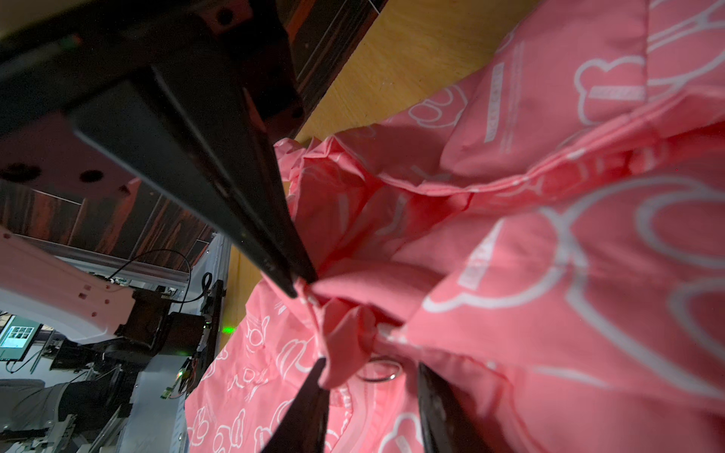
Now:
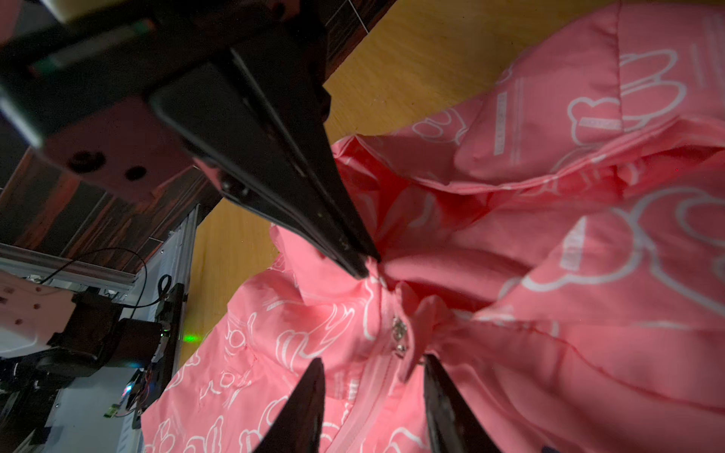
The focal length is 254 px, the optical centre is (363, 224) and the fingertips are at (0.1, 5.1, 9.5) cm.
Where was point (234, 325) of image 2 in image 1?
[253, 324]
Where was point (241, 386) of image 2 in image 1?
[259, 383]
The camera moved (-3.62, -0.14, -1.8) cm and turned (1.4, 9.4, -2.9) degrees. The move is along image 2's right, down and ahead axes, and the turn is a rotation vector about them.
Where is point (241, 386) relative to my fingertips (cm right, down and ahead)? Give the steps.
Match in image 1: (259, 383)
Lens distortion: small
Without the rotation = (259, 383) rotated by (-1.4, -9.4, 2.9) degrees = (195, 400)
Disparity in x = 195 - 241 = -46 px
Pixels from centre = 195 - 363 = -168 px
Depth = (focal length * move right - pixels from centre * move ahead) / disparity = (254 * (-3.62) - (-168) * (-1.8)) / (-46) = (-919.48 - 302.4) / (-46) = -1221.88 / (-46) = 26.6 cm
Right of the camera ≈ -12.9 cm
Down from the camera ≈ 15.9 cm
From the fingertips = (right, down, depth) - fingertips = (-12.9, 15.9, 26.6) - (0.1, 5.1, 9.5) = (-13.0, 10.8, 17.1) cm
Would the fingertips close on that exact spot? no
